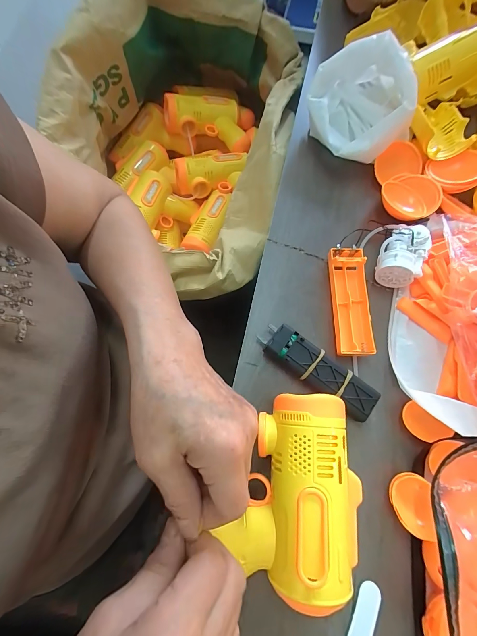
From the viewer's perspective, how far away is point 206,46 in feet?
1.609

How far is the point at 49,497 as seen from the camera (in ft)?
0.613

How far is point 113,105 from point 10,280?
1.513 feet

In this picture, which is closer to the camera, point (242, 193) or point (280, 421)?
point (280, 421)

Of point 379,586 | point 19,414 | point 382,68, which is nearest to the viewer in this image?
point 19,414

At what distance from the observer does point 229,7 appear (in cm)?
44.4

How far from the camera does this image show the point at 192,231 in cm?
47.9

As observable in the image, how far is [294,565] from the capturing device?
0.616 ft

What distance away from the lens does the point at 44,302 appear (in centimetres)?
18.4

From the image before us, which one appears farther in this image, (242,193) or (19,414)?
(242,193)

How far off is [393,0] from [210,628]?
66.9 cm

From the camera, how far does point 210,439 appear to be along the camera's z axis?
0.147m

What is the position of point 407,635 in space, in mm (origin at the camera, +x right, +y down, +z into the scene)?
(132, 249, 226)

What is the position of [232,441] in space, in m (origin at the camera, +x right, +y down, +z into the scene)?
(-0.003, 0.064, 0.149)

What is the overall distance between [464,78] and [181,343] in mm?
464

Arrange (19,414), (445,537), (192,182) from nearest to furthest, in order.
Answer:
(19,414)
(445,537)
(192,182)

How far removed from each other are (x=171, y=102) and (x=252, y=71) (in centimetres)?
16.1

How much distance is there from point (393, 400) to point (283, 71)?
52.4 centimetres

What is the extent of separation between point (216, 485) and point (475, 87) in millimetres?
534

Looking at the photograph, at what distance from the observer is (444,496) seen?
216mm

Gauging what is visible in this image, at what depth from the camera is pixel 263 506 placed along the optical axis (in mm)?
226

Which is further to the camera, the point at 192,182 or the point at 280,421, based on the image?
the point at 192,182

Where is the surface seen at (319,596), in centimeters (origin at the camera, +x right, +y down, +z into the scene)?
(5.1, 17.6, 18.3)
